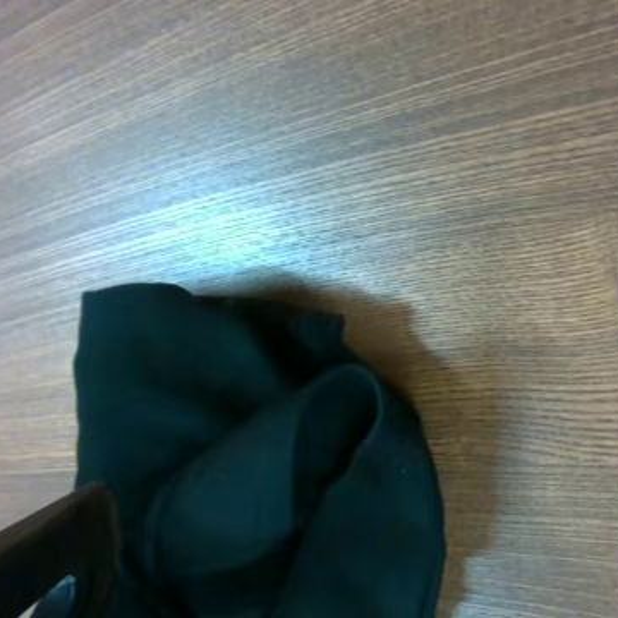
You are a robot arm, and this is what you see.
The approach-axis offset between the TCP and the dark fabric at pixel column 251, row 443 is 11 cm.
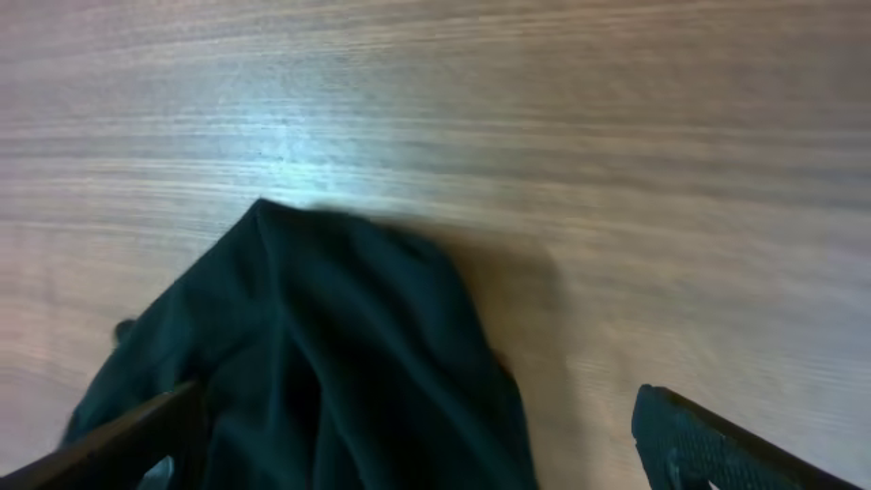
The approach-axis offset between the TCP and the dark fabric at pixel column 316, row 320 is 8 cm.
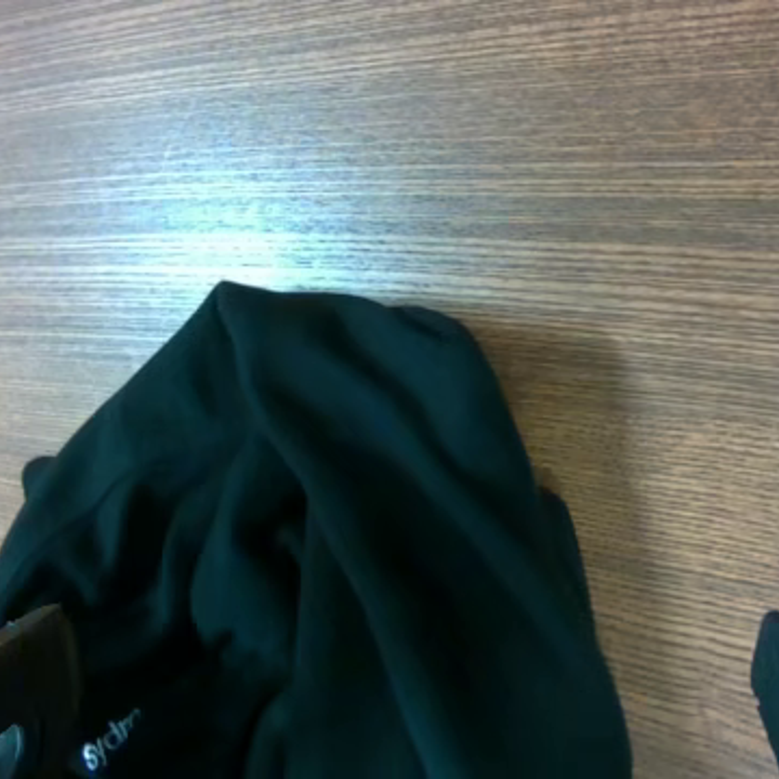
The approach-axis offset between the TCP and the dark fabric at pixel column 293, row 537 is 12 cm.
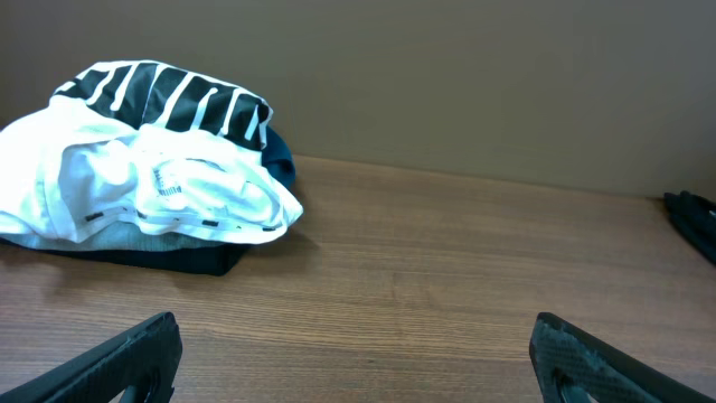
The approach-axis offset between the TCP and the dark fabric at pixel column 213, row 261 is 20 cm.
